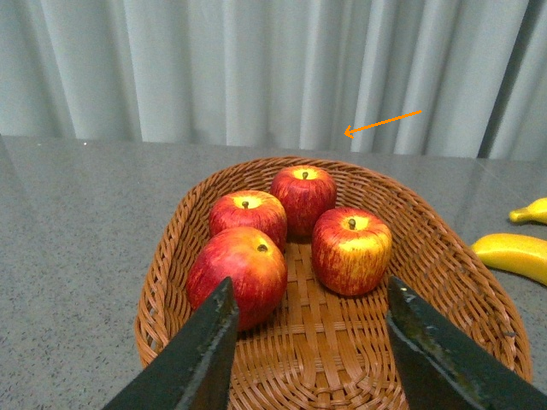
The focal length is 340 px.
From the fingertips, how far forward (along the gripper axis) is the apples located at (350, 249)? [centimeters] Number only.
14.1

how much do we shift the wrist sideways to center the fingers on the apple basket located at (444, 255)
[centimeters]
right by 13.3

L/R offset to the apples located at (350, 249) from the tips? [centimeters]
right by 5.3

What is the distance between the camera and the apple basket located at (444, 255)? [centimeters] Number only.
28.1

